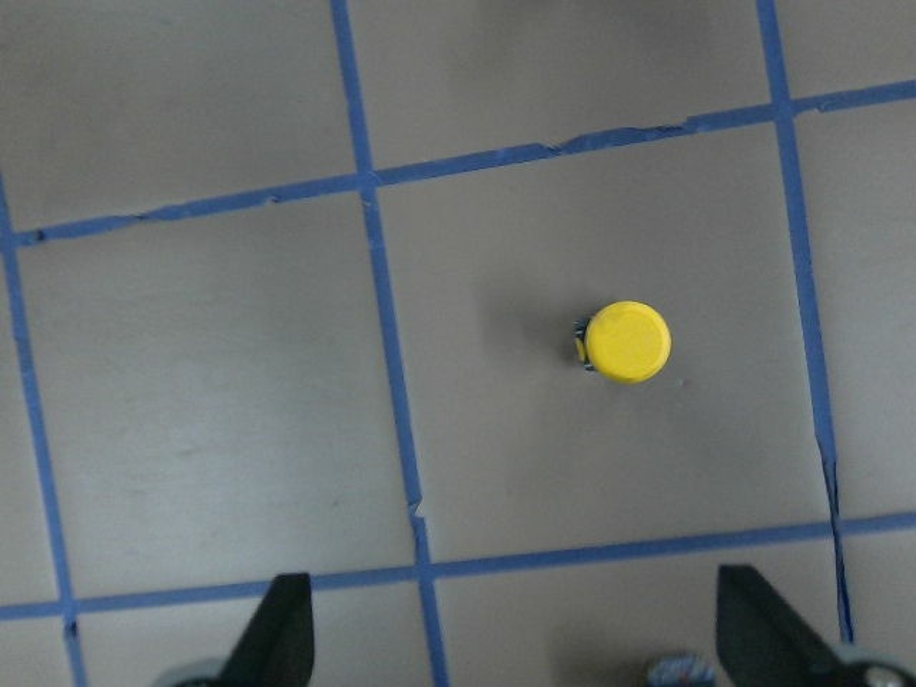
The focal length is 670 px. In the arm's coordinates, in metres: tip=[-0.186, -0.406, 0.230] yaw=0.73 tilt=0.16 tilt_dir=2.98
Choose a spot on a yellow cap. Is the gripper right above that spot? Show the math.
Yellow cap: pixel (627, 337)
Spot straight below the gripper: (523, 445)
Gap right in the image ≈ 0.051 m
Gap up in the image ≈ 0.062 m
Image right, in the arm's axes = (cos(yaw), sin(yaw)) = (cos(0.73), sin(0.73)) = (0.745, 0.667)
Image up, in the arm's axes = (-sin(yaw), cos(yaw)) = (-0.667, 0.745)
Move = gap right × image right + gap up × image up = 0.051 × (0.745, 0.667) + 0.062 × (-0.667, 0.745) = (-0.003, 0.080) m
New position = tip + move = (-0.186, -0.406) + (-0.003, 0.080) = (-0.189, -0.326) m
Length of the move = √((-0.003)² + 0.080²) = 0.080 m
Lined up (within 0.02 m)? 0.080 ≥ 0.02, so no
